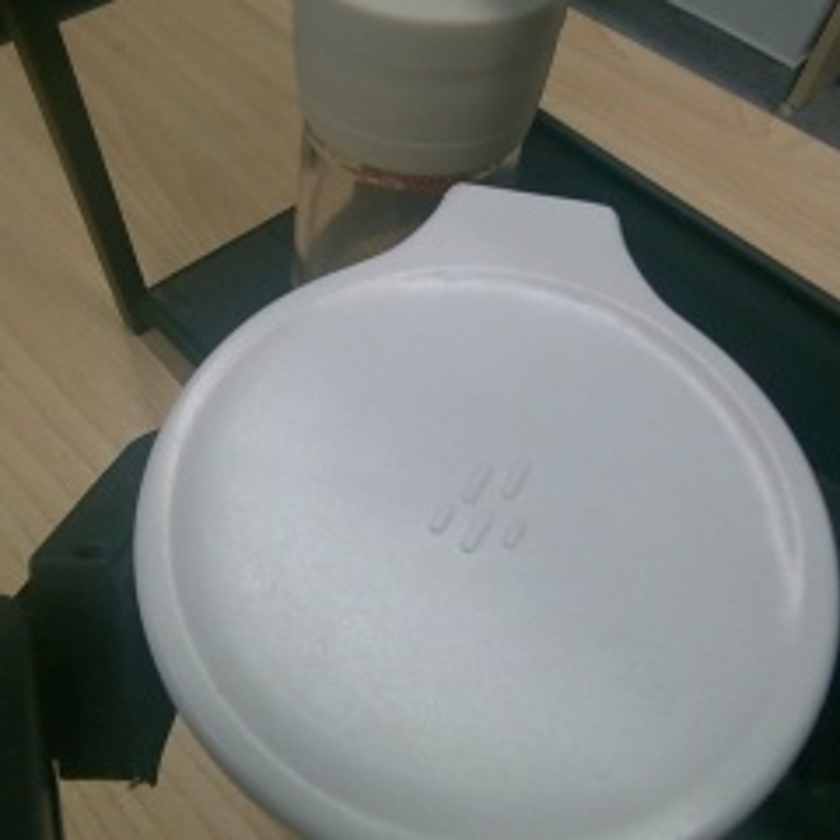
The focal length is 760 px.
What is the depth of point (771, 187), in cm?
38.6
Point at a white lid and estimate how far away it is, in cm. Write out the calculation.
Position in the image: (488, 558)
Opposite edges: (240, 781), (735, 369)
Size in pixels = sqrt((735 - 240)^2 + (781 - 369)^2) = 644 px
Real size: about 6.4 cm
Depth = focal length * real size / size in pixels = 760 * 6.4 / 644 = 7.6 cm
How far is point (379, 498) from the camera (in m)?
0.075
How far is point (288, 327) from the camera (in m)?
0.086
